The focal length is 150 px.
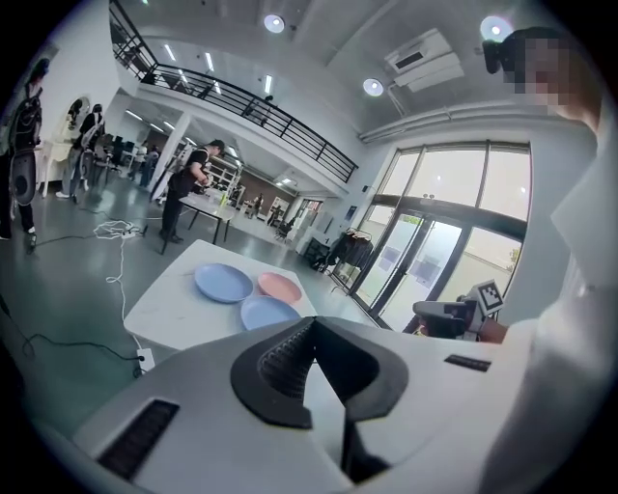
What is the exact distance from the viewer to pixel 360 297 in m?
3.23

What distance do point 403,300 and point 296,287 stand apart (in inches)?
100.12

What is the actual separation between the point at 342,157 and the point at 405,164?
2047 mm

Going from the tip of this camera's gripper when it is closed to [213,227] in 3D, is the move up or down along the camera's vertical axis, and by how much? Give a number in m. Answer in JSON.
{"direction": "up", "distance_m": 0.510}

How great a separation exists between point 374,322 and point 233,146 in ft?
22.35

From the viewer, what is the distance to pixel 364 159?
455.4cm

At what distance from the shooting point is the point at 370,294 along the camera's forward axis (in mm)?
3051

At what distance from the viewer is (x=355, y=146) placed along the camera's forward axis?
4.53m

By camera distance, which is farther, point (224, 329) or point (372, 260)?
point (372, 260)

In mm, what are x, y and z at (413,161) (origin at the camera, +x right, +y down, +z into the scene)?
(2856, -2351, 3244)

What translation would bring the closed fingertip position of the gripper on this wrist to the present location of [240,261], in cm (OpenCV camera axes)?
(-43.0, 4.4, 71.9)

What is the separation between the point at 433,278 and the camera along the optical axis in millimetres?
2088

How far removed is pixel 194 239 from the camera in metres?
2.14

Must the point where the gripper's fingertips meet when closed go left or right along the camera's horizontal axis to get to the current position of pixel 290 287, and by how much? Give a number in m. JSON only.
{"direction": "left", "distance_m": 0.129}

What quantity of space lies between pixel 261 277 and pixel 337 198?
4904 millimetres

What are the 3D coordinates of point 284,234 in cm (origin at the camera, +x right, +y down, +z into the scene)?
(-108.6, -44.7, 589.4)

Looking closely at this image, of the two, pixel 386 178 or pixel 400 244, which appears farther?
pixel 386 178

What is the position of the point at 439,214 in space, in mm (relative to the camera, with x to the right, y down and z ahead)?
(2494, -606, 2264)

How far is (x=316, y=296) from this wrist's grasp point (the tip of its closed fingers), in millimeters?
2740

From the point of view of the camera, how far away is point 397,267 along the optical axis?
271.1cm

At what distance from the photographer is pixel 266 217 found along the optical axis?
20.835 feet

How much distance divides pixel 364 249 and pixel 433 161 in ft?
9.41

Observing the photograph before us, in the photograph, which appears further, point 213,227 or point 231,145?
point 231,145

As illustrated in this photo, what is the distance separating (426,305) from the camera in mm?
239

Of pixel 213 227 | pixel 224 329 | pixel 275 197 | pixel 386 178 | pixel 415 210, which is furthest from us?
pixel 275 197

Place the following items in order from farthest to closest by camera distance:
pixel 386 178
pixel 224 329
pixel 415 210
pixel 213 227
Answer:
1. pixel 386 178
2. pixel 213 227
3. pixel 415 210
4. pixel 224 329

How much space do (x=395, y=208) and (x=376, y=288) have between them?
6.406 feet
